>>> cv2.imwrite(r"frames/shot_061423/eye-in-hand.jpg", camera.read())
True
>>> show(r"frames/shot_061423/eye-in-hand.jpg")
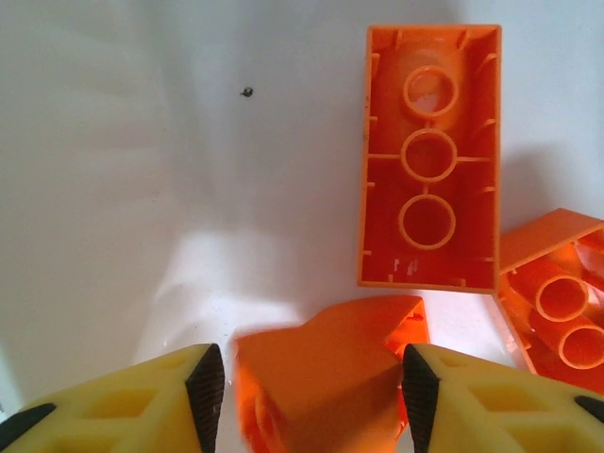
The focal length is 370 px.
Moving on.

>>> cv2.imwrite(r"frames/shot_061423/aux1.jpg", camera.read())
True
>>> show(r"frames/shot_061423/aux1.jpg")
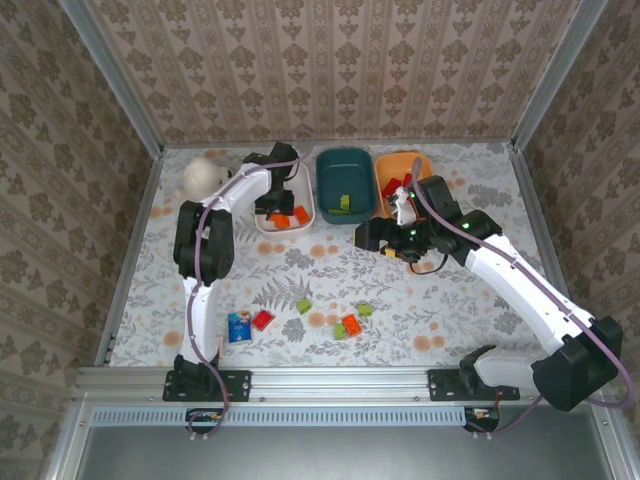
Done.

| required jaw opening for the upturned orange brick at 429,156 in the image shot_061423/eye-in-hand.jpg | 1.2 inches |
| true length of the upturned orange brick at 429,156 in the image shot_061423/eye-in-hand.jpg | 2.4 inches |
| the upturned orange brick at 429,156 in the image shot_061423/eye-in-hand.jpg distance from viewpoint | 3.5 inches |
